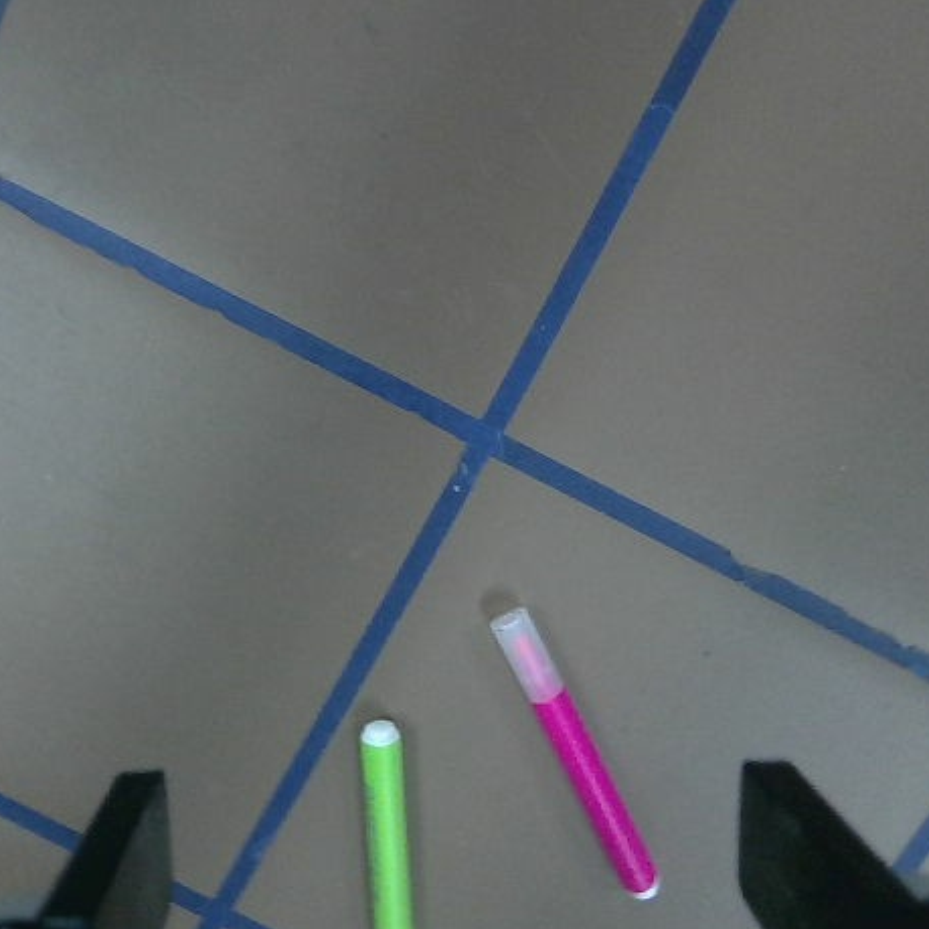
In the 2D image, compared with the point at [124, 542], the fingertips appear lower.
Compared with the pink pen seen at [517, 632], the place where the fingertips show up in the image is lower.
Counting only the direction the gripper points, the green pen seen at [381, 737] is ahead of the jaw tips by 21 centimetres.
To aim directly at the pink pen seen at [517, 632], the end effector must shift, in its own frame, down.
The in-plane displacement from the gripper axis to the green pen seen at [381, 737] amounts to 1 centimetre to the left and 8 centimetres down.
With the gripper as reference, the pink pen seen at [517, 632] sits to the right.
